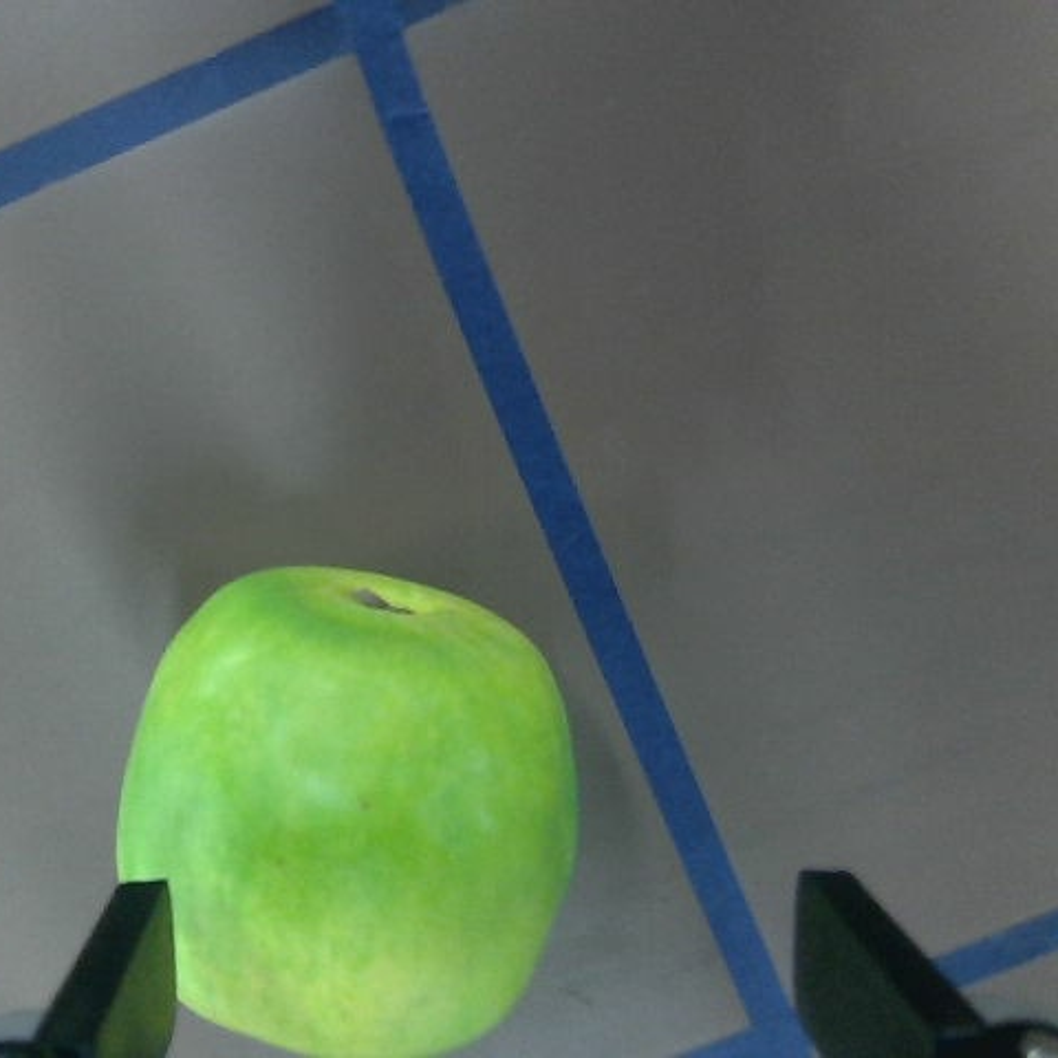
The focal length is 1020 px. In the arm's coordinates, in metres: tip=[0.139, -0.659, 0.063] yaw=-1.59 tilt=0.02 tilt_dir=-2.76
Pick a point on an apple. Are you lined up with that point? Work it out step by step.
Apple: at (351, 799)
Where the gripper would land: (477, 899)
Gap right in the image ~ -0.019 m
Gap up in the image ~ 0.018 m
Image right, in the arm's axes = (cos(yaw), sin(yaw)) = (cos(-1.59), sin(-1.59)) = (-0.019, -1.000)
Image up, in the arm's axes = (-sin(yaw), cos(yaw)) = (1.000, -0.019)
Move = gap right * image right + gap up * image up = -0.019 * (-0.019, -1.000) + 0.018 * (1.000, -0.019) = (0.018, 0.019) m
New position = tip + move = (0.139, -0.659) + (0.018, 0.019) = (0.157, -0.640) m
Length of the move = sqrt(0.018**2 + 0.019**2) = 0.026 m
Lined up (within 0.02 m)? 0.026 >= 0.02, so no
